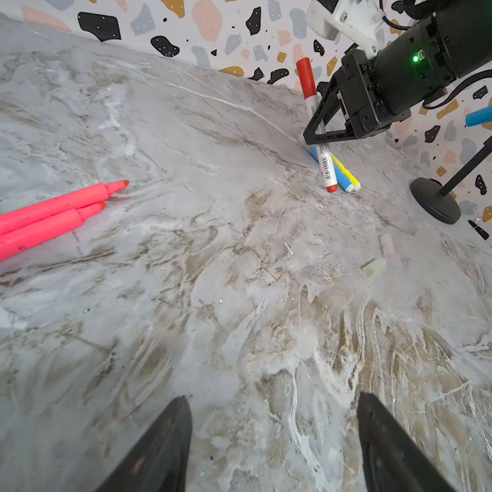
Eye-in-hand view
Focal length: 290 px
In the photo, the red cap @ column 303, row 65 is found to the right of the gripper.
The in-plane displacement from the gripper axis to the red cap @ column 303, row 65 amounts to 28 mm right and 115 mm up.
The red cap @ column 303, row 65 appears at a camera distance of 318 mm.
